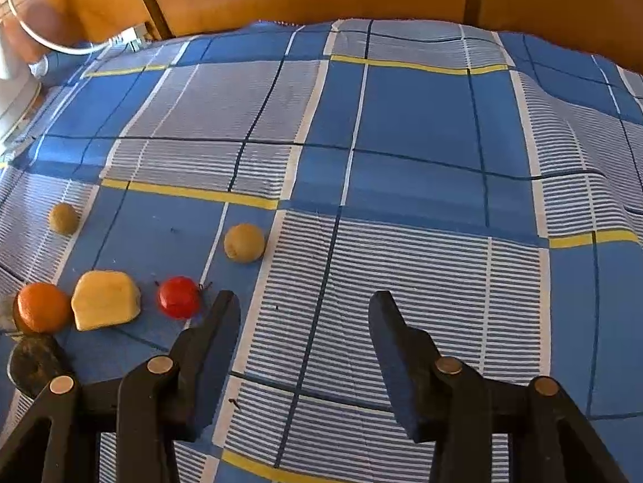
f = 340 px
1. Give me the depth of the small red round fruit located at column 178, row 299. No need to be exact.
18 centimeters
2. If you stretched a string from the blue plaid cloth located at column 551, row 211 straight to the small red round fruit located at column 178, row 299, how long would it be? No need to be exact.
24 centimeters
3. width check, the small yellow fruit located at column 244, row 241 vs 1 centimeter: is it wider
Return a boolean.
true
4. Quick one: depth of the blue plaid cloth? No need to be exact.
18 centimeters
